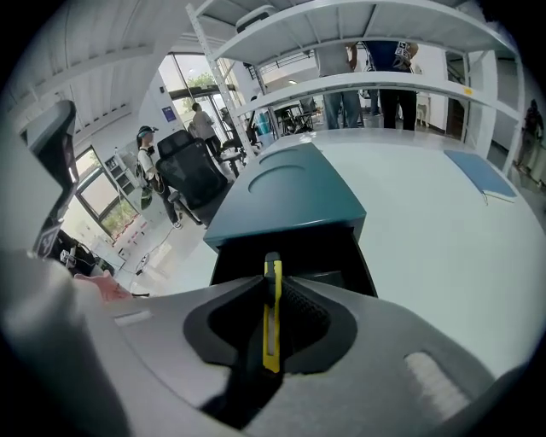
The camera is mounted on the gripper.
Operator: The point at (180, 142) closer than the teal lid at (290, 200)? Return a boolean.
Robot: false
